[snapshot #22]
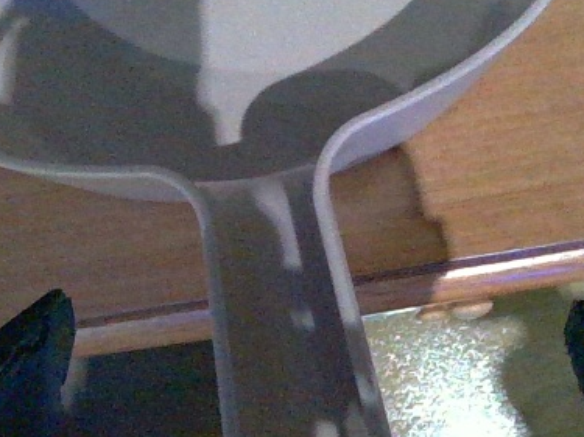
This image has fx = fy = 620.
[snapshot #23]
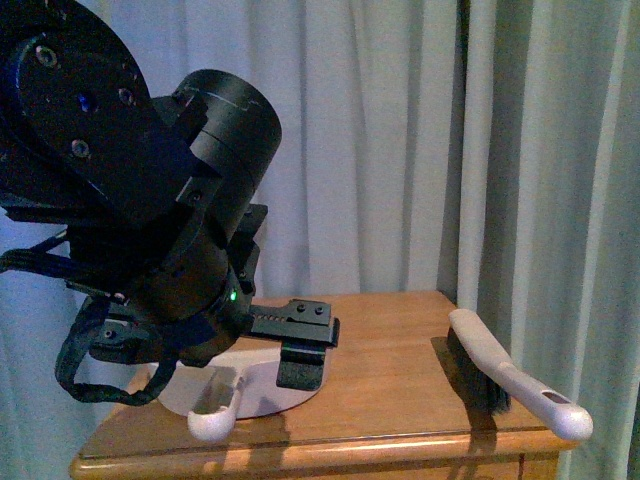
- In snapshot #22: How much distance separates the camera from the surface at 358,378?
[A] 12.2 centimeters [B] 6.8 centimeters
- [A]
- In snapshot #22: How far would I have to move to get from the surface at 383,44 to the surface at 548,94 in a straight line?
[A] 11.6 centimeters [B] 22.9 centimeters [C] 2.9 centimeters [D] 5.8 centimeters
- [D]
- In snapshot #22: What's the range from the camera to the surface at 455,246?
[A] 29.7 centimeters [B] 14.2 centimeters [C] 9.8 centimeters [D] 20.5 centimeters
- [D]
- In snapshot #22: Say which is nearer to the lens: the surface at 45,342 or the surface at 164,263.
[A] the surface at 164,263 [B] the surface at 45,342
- [B]
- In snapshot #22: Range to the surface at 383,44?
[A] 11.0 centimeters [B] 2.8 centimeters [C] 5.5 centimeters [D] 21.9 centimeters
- [D]
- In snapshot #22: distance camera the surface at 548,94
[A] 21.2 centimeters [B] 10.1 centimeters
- [A]
